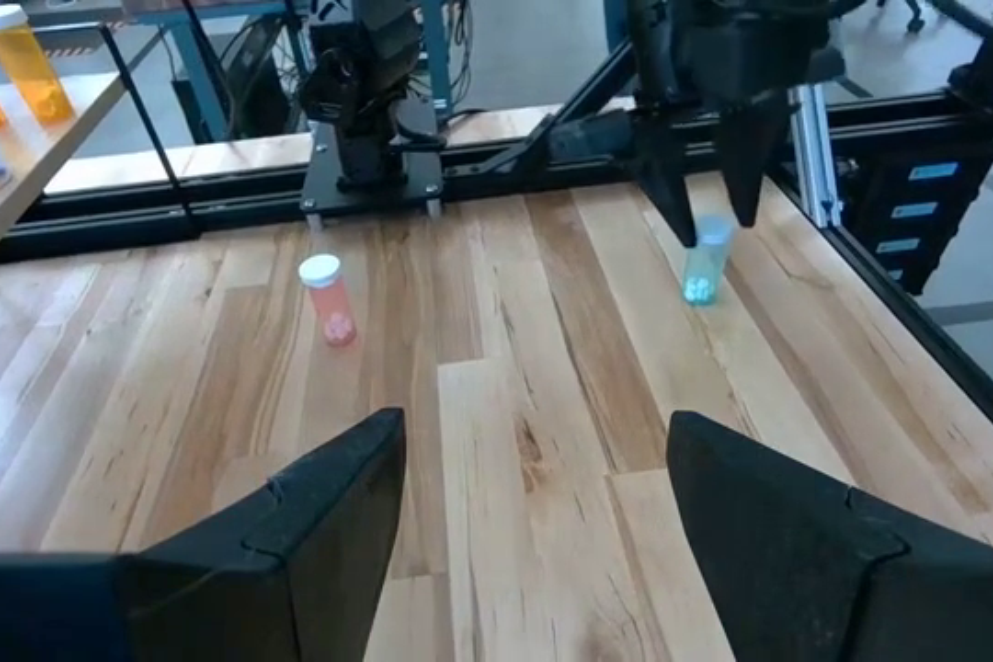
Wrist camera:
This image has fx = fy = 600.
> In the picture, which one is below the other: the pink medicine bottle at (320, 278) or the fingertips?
The fingertips appear below the pink medicine bottle at (320, 278) in the picture.
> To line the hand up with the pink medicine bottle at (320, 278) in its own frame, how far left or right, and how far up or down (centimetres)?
You'd move 12.1 centimetres left and 3.9 centimetres down.
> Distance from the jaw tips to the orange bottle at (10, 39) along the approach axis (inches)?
Around 10.9 inches to go.
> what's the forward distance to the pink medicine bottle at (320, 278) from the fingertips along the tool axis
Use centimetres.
27.0 centimetres more.
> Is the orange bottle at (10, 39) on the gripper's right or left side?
Pretty sure it's left.
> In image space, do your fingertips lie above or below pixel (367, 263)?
In the frame, the fingertips are below pixel (367, 263).
